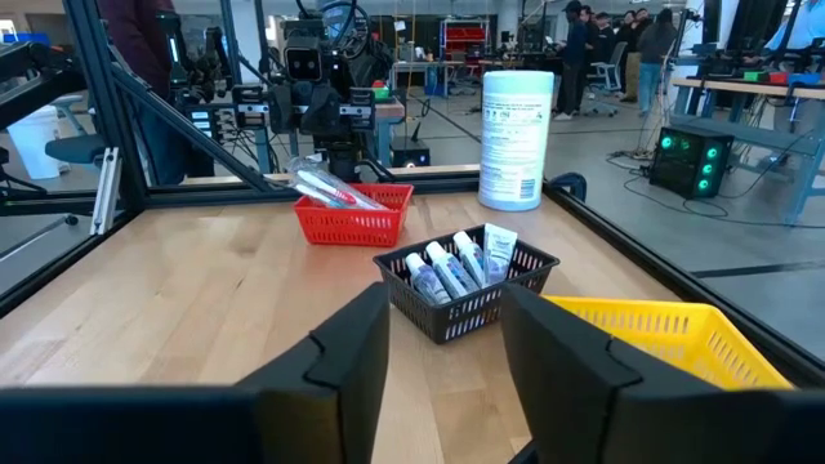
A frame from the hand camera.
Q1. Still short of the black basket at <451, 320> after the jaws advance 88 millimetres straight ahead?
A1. yes

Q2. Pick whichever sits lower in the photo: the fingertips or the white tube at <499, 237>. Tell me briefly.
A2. The fingertips are lower in the photo.

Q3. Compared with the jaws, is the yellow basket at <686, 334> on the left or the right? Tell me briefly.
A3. Right, that's it.

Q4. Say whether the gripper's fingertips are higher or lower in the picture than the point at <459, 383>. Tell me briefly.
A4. In the picture, the gripper's fingertips appear higher than the point at <459, 383>.

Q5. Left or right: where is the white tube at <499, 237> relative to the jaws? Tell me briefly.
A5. My answer: right.

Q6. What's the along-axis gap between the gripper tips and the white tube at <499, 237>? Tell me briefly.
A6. I'd say 322 millimetres.

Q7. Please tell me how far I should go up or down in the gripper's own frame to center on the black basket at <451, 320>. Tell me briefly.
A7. Shift 146 millimetres down to line up.

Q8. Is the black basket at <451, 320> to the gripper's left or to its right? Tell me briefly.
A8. I'd say right.

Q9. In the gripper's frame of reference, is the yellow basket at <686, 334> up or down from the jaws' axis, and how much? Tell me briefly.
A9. It's 139 millimetres down.

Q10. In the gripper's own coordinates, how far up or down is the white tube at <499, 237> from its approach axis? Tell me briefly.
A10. Shift 110 millimetres down.

